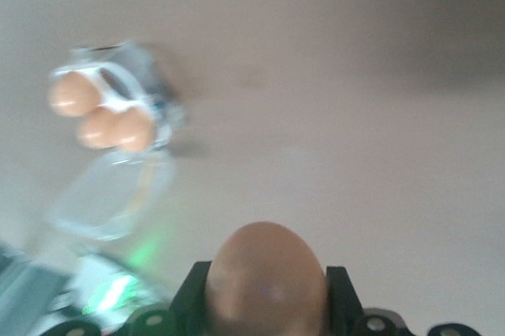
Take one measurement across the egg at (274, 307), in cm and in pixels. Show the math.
Physical size ≈ 3.9 cm
Opposite edges: (206, 307), (327, 307)
Apparent size = 327 − 206 = 121 px
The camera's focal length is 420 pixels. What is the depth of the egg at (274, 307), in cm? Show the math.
Distance from the camera = focal length × physical size / apparent size = 420 × 3.9 / 121 = 13.5 cm
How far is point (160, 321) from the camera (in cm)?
11.5
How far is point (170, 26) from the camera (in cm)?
34.0
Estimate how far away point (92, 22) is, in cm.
37.6
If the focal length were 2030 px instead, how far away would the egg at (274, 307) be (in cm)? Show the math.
Distance from the camera = focal length × physical size / apparent size = 2030 × 3.9 / 121 = 65.4 cm
